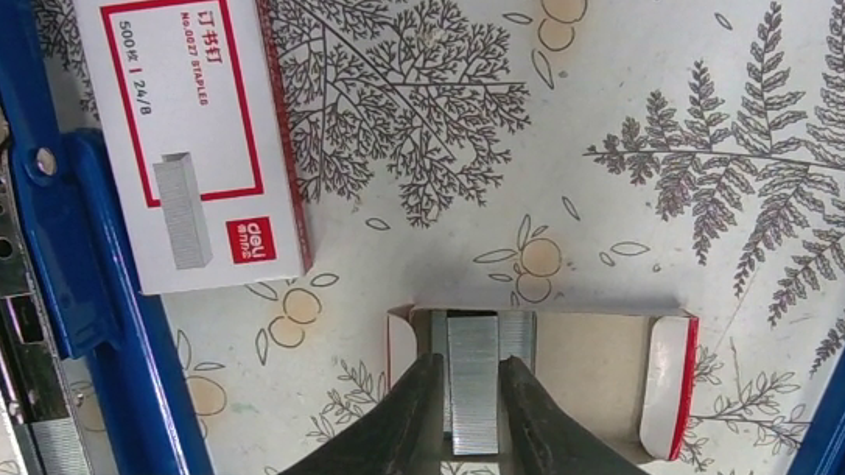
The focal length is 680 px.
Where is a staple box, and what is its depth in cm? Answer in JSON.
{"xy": [189, 125], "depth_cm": 14.6}
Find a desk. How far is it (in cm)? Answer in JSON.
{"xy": [743, 64], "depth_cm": 15.6}
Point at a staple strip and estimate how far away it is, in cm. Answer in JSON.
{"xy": [473, 421], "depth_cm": 16.7}
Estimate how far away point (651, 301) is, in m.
0.17
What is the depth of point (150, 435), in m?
0.17
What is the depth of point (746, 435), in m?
0.18
